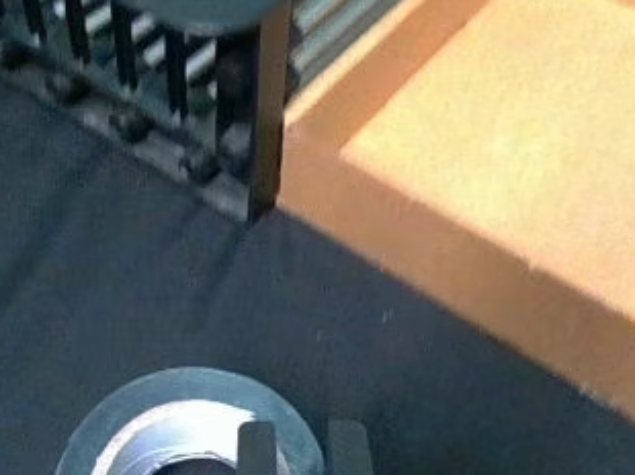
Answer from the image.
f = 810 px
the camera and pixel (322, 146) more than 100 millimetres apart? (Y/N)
Y.
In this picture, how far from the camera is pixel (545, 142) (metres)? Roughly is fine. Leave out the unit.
0.31
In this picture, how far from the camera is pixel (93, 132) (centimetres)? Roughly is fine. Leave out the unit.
29
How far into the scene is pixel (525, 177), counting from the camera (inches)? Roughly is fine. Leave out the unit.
12
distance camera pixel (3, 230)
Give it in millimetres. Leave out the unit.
256
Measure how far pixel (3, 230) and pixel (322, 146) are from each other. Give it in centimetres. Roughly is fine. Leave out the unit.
11
